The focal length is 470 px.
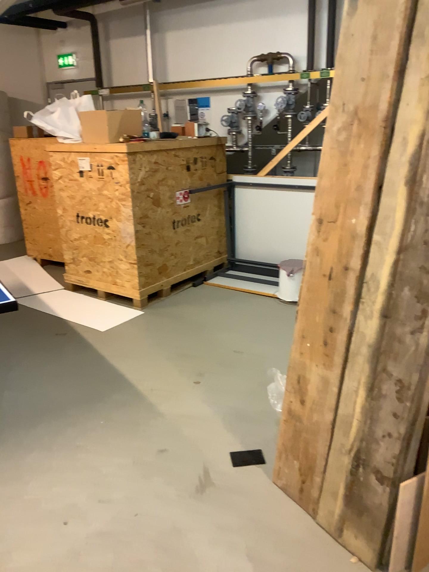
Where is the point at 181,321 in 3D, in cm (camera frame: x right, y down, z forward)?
(-26, 34, 382)

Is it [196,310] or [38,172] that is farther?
[38,172]

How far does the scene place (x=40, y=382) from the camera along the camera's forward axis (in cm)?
297

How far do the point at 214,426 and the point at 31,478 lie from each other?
908 mm

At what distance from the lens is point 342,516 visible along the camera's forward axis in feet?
5.80

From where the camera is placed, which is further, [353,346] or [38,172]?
[38,172]

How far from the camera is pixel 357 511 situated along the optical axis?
1711 millimetres

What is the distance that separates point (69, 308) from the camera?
13.5 feet

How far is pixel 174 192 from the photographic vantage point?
4320 mm

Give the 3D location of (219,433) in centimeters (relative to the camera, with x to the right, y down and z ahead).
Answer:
(3, 79, 243)

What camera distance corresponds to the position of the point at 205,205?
473 centimetres

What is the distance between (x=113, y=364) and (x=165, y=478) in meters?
1.17

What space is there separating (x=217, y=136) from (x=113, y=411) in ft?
10.3

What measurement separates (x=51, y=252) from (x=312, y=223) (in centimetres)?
364

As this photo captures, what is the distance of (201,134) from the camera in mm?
4793

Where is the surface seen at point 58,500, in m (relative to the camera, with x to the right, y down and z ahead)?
(-0.66, 0.94, 2.03)

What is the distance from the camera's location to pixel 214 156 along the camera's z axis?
15.5 ft

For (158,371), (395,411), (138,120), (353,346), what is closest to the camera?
(395,411)

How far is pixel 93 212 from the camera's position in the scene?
415 centimetres

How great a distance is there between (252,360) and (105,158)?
2.03m

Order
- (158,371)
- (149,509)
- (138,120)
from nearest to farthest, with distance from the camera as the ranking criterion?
(149,509), (158,371), (138,120)

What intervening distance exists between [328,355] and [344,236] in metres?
0.45

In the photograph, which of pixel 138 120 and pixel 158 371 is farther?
pixel 138 120
